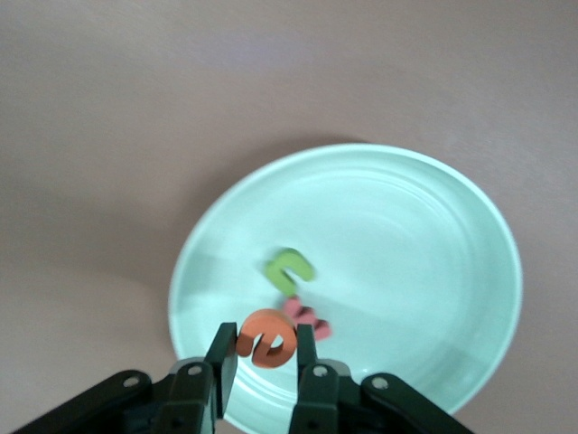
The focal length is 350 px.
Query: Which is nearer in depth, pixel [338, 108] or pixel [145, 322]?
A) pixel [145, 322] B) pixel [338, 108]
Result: B
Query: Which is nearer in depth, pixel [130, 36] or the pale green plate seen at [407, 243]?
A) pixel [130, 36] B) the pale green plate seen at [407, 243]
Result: A
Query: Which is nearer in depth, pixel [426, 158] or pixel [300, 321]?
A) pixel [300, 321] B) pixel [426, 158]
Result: B
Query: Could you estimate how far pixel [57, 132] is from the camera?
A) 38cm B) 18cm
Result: B
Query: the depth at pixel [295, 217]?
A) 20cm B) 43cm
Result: A
